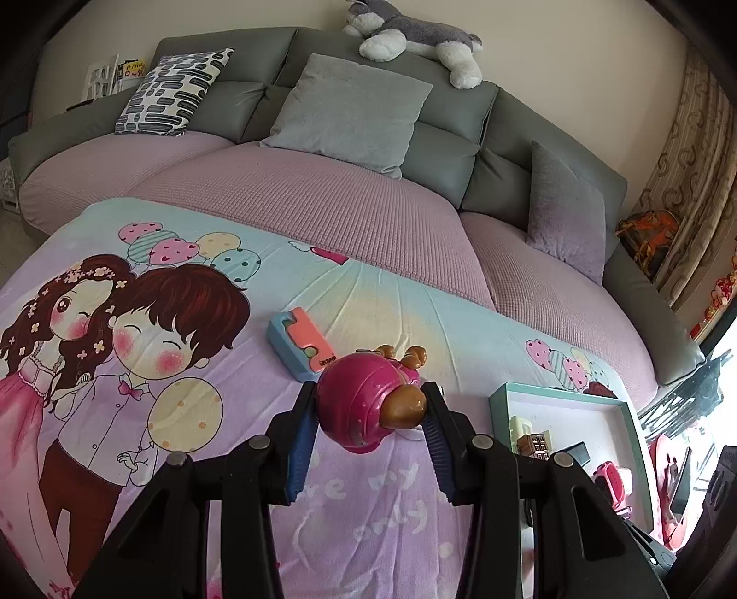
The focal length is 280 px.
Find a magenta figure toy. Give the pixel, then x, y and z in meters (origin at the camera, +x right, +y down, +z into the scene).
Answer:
(364, 405), at (-0.001, 0.031, 0.095)

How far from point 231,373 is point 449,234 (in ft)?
1.71

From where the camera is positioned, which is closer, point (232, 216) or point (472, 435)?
point (472, 435)

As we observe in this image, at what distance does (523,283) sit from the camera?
1.745 feet

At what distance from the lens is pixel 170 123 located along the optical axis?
585 millimetres

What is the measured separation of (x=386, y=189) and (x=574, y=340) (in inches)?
21.18

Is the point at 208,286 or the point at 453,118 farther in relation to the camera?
the point at 453,118

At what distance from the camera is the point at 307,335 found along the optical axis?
242 millimetres

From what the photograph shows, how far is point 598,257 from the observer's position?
73.9 cm

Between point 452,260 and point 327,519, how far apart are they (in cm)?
44.5

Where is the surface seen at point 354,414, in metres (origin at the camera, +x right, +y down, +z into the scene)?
(-0.004, 0.034, 0.095)

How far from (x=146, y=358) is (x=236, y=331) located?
0.09 m

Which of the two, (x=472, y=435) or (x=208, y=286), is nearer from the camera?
(x=472, y=435)

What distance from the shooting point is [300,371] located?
22.0 centimetres

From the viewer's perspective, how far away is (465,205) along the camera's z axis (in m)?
0.87

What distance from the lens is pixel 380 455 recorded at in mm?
206

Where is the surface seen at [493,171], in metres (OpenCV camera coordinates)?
(0.426, -0.495, 0.798)

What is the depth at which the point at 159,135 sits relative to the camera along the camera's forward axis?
0.59 metres
